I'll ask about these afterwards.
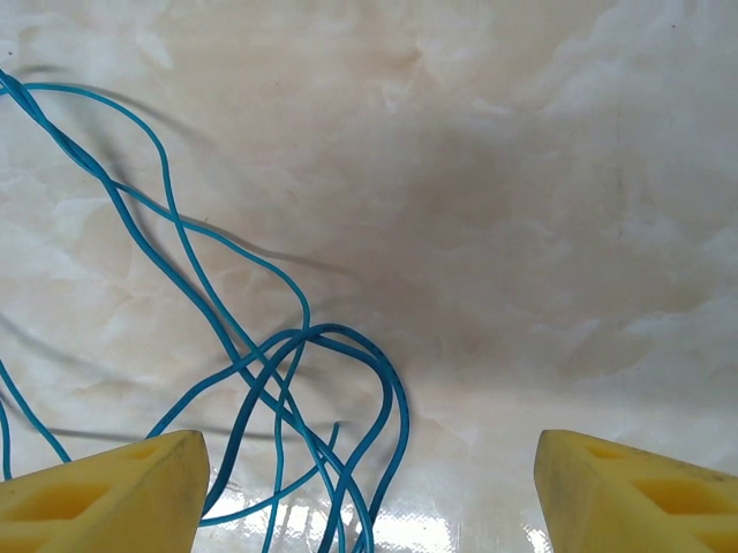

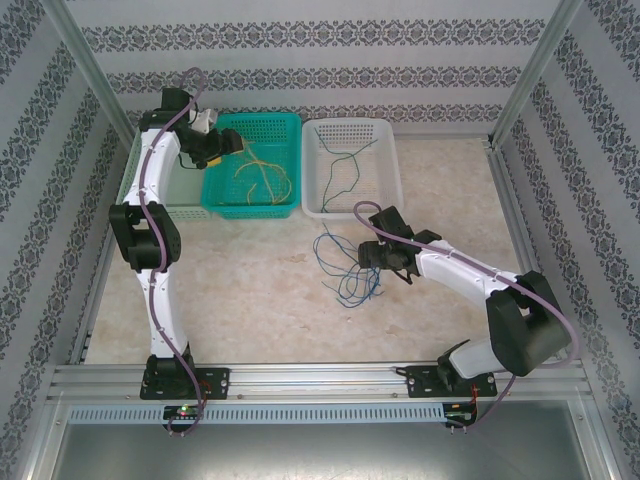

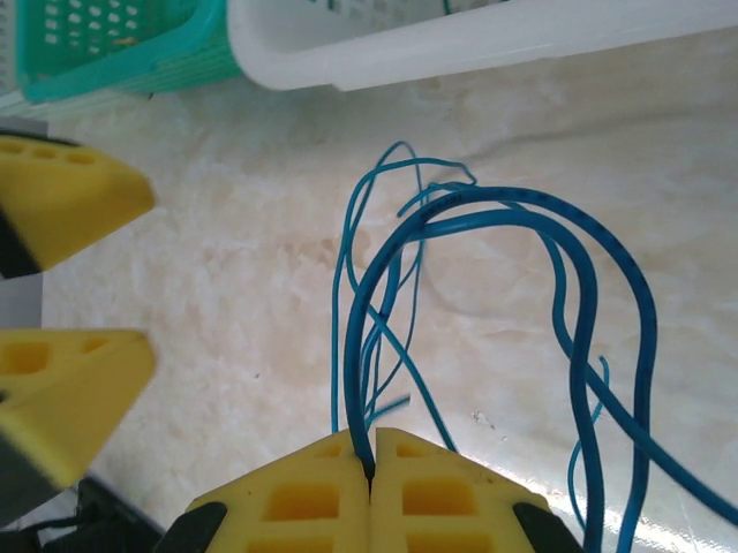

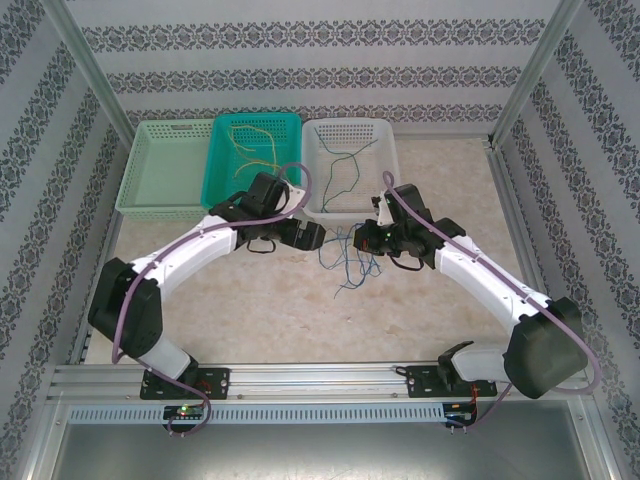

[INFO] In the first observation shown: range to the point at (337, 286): 0.15 meters
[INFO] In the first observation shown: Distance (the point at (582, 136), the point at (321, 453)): 0.13 meters
